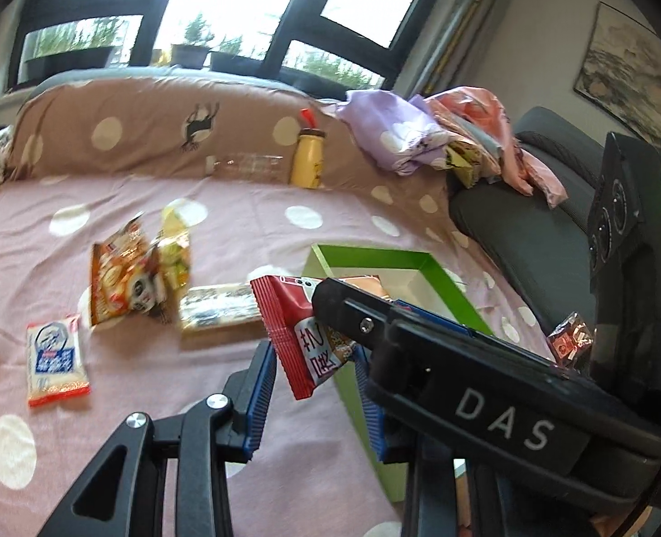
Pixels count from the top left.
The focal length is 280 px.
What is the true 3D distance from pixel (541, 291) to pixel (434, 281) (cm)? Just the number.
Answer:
52.4
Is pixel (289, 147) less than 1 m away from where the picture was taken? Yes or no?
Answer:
yes
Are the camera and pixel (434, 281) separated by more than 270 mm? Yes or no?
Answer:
yes
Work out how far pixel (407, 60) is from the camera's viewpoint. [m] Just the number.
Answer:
1.168
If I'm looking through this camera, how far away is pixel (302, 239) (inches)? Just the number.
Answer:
17.2
